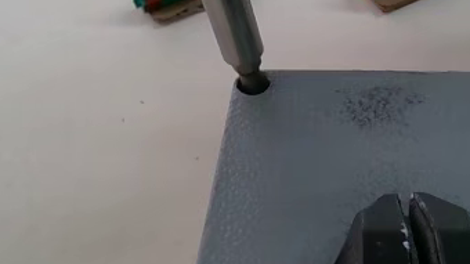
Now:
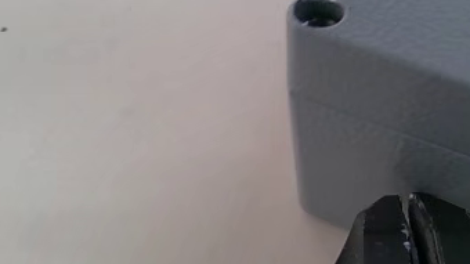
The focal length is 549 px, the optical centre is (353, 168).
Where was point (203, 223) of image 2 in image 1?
out of view
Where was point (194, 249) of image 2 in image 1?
out of view
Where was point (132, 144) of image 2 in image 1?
out of view
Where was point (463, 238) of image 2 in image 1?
on the gripper
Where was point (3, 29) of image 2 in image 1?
out of view
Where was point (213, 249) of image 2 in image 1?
out of view
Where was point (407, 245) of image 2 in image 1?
on the gripper
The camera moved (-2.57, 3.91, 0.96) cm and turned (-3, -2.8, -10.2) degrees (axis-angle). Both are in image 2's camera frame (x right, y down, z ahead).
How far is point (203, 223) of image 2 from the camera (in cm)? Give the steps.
Same point in image 1: out of view, so can't triangulate
Estimated depth ≈ 13.0 cm
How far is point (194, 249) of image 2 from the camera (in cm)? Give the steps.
Same point in image 1: out of view, so can't triangulate
Estimated depth ≈ 12.7 cm
